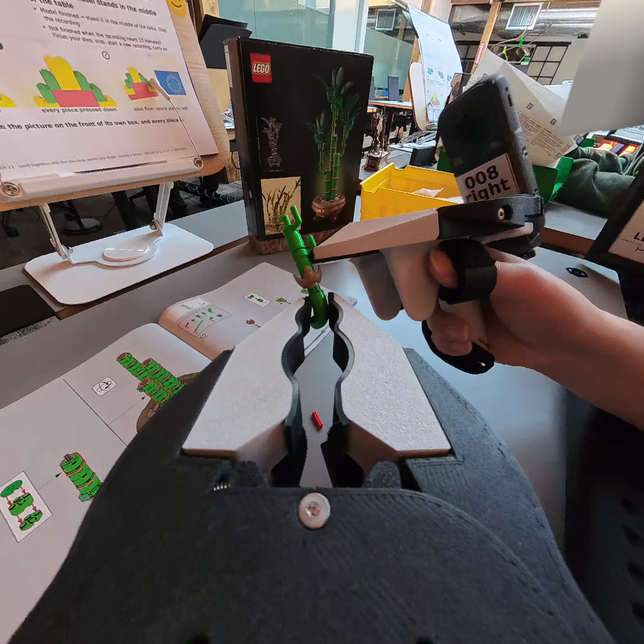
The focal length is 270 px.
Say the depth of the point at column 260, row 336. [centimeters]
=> 10.2 cm
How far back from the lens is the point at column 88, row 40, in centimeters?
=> 27.8 cm
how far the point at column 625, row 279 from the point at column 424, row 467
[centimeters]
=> 69.3 cm
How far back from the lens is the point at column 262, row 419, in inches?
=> 2.8 in
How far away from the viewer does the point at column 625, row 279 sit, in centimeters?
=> 49.3 cm
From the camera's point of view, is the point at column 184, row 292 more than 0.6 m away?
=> no
